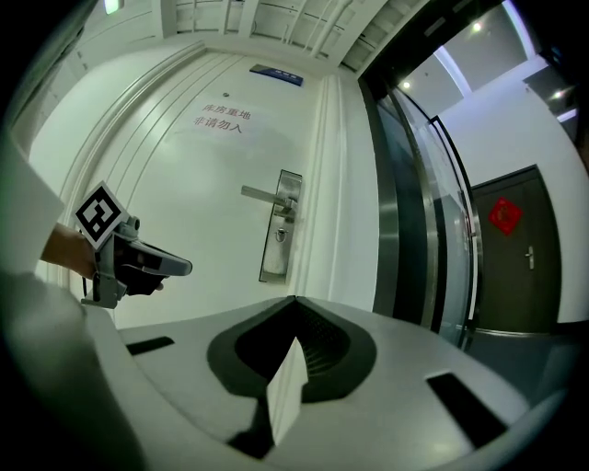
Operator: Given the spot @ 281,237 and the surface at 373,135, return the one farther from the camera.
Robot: surface at 373,135
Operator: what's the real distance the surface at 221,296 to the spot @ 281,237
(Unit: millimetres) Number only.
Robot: 219
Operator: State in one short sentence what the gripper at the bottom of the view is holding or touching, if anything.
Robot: A flat, pale, pointed piece sticks up at the front of the gripper, but it's unclear whether it is held or part of the gripper.
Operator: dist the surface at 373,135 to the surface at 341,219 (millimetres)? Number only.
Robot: 541
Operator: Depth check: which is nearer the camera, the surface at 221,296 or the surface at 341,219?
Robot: surface at 221,296
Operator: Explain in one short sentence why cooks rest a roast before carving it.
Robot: Resting helps the meat keep its juices when it is cut.
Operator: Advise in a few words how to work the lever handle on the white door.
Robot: Grip the lever and turn it gently.
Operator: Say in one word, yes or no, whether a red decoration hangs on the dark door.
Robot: Yes
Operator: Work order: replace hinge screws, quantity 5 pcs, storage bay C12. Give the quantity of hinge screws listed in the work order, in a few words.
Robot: 5 pcs
